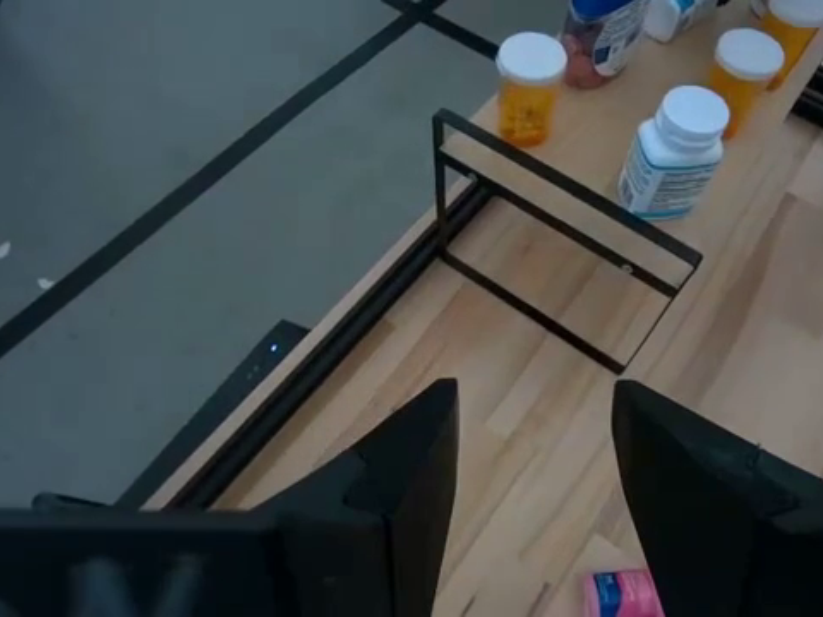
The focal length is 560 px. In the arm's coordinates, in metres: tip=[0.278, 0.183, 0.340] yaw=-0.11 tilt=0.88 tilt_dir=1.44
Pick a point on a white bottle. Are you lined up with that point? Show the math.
White bottle: at (674, 155)
Going straight down, the gripper lands at: (495, 577)
Gap right in the picture ≈ 0.101 m
Gap up in the picture ≈ 0.211 m
Picture right, in the arm's axes = (cos(yaw), sin(yaw)) = (cos(-0.11), sin(-0.11)) = (0.994, -0.110)
Picture up, in the arm's axes = (-sin(yaw), cos(yaw)) = (0.110, 0.994)
Move = gap right × picture right + gap up × picture up = 0.101 × (0.994, -0.110) + 0.211 × (0.110, 0.994) = (0.124, 0.199) m
Target = tip + move = (0.278, 0.183) + (0.124, 0.199) = (0.402, 0.382) m
Distance to move = √(0.124² + 0.199²) = 0.234 m
Lined up (within 0.02 m)? 0.234 ≥ 0.02, so no
